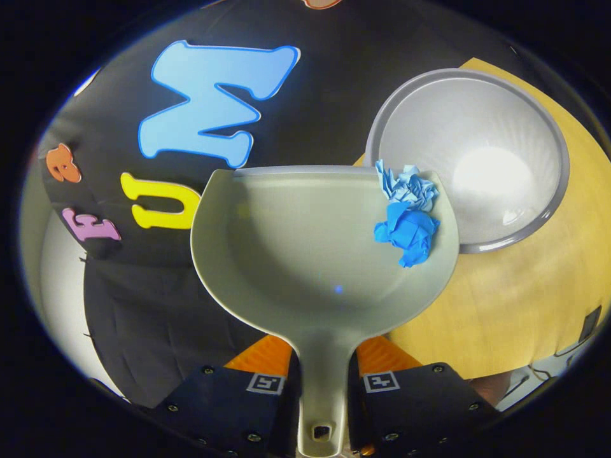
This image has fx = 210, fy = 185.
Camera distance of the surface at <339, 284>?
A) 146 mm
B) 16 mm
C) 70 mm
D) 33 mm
A) 146 mm
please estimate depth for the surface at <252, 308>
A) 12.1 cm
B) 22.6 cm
A) 12.1 cm
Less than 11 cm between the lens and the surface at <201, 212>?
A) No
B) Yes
A) No
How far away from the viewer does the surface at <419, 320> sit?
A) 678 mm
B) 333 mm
B) 333 mm
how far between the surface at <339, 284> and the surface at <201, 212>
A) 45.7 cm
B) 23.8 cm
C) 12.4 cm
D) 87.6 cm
C) 12.4 cm
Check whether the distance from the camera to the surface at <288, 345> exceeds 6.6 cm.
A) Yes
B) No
A) Yes
